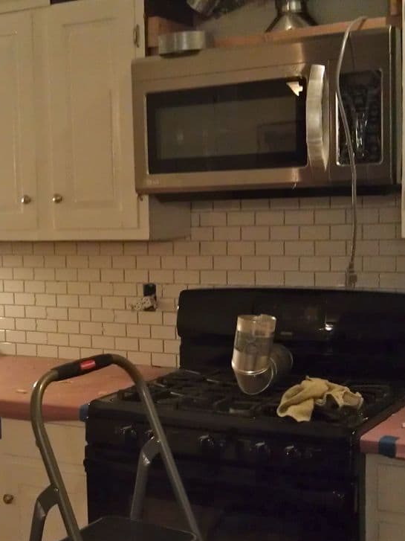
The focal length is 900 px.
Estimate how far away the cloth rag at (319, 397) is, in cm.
247.1
